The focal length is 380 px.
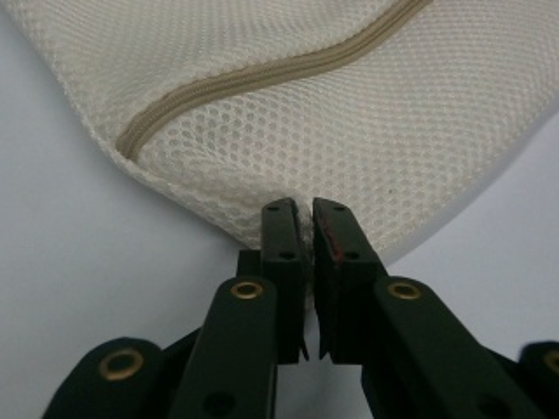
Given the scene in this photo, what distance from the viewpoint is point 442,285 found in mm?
128

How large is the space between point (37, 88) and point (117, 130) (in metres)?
0.062

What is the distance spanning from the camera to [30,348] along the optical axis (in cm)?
9.7

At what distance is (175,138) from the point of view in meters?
0.104

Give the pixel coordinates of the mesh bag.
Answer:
(350, 131)

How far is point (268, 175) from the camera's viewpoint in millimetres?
112

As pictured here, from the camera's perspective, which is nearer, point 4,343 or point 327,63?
point 4,343

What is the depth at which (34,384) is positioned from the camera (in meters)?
0.093

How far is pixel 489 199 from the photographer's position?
155mm

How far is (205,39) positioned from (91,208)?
0.073 meters

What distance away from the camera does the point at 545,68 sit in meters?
0.168

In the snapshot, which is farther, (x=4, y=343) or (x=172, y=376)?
(x=4, y=343)

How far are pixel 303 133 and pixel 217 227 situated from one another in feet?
0.135

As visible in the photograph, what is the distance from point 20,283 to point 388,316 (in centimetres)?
10.1

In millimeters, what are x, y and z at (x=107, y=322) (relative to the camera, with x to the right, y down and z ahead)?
(-48, 32, 104)

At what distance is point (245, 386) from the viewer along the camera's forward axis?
0.162 ft

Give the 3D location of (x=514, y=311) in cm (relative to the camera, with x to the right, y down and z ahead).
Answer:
(8.3, 3.6, 13.6)

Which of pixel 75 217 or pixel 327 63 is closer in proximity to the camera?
pixel 75 217
